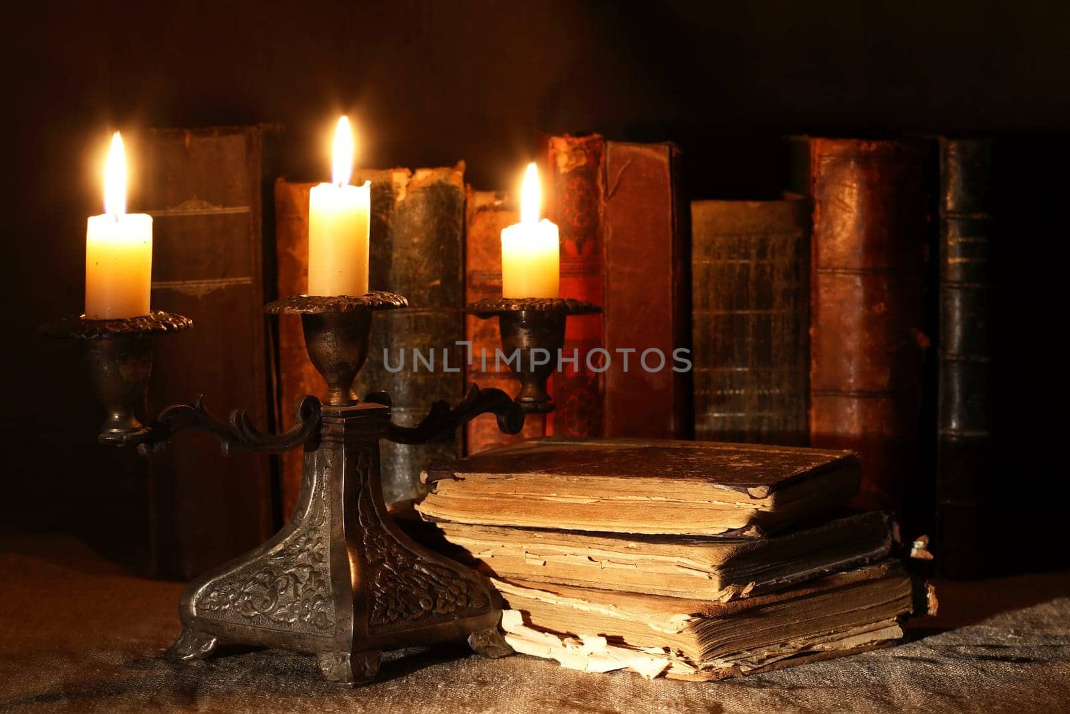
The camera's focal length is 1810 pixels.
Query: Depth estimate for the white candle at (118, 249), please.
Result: 63.6 cm
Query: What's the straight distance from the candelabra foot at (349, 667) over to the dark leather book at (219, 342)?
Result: 23.2 cm
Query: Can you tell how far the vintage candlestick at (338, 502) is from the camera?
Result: 67.3 cm
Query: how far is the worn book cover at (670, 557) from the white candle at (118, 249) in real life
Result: 22.5 cm
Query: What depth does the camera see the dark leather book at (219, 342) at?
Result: 83.4 cm
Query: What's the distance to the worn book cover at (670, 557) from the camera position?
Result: 65.6 cm
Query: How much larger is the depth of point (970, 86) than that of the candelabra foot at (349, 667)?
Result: 37.4 cm
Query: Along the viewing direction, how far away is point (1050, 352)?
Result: 99.0 cm
